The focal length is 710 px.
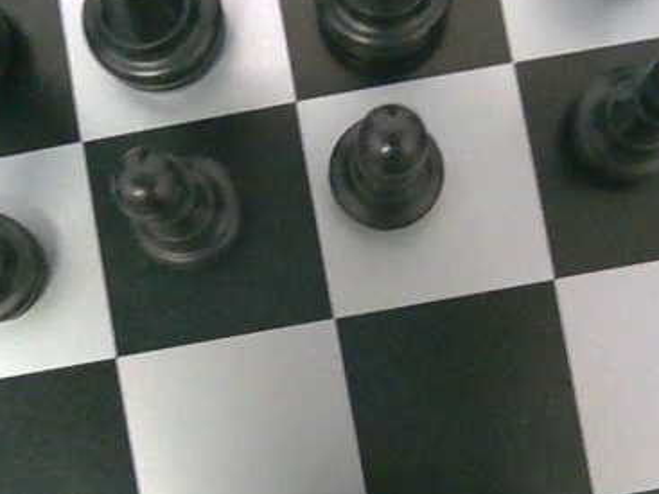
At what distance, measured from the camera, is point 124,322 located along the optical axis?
10.0 centimetres

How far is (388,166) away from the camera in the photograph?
0.265 ft

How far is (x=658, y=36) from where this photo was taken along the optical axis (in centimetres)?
10.2

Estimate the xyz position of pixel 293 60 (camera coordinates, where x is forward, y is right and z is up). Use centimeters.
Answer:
(10.4, -0.5, 2.7)

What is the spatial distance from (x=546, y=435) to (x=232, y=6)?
7.6cm

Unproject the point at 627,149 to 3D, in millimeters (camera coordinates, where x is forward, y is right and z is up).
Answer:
(94, 40, 13)

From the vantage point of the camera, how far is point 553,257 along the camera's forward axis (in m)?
0.099

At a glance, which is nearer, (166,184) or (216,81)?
(166,184)

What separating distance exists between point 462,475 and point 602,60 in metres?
0.062

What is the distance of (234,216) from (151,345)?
0.022 metres

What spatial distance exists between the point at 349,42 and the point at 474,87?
1.9 centimetres

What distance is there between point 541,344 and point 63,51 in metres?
0.081

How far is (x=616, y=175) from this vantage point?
0.096 meters

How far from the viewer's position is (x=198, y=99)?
104mm

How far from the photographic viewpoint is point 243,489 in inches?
3.79

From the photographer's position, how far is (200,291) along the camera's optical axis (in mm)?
100

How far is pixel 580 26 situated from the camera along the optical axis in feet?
0.338

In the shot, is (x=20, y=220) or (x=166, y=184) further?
(x=20, y=220)

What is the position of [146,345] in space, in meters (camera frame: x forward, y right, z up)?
(0.100, -0.026, -0.014)

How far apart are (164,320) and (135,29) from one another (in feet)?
0.128

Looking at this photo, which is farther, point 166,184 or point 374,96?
point 374,96
